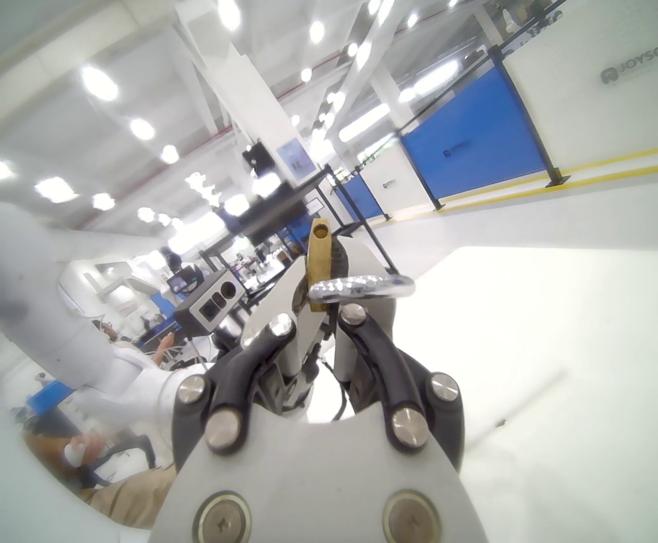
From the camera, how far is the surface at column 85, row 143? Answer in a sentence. The distance from the camera to the surface at column 85, row 143 comes out to 10.0 feet.
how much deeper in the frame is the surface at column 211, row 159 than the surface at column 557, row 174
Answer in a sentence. From the camera, the surface at column 211, row 159 is more distant than the surface at column 557, row 174 by 10.3 feet.
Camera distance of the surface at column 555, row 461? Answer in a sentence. From where the picture was taken, the surface at column 555, row 461 is about 0.7 feet away.
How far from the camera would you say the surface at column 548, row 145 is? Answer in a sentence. The camera sees the surface at column 548, row 145 at a depth of 5.8 feet.
